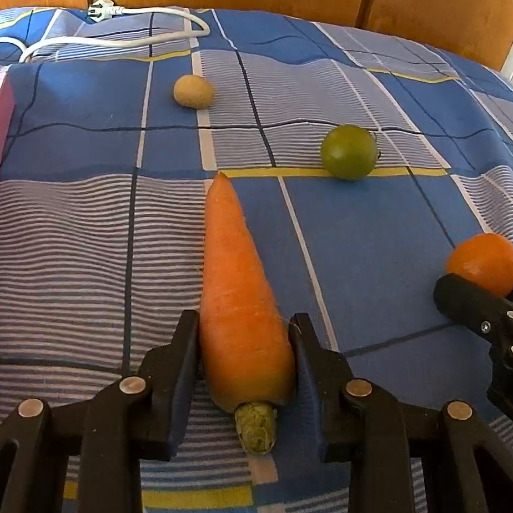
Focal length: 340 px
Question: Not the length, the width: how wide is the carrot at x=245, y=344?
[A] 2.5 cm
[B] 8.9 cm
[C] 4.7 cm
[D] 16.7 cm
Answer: A

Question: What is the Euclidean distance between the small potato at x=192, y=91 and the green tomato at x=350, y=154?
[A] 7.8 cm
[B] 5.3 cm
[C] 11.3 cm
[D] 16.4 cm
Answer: C

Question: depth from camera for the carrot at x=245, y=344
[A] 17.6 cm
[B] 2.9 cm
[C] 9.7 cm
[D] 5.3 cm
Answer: C

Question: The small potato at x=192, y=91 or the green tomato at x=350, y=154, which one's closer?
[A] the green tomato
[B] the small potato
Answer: A

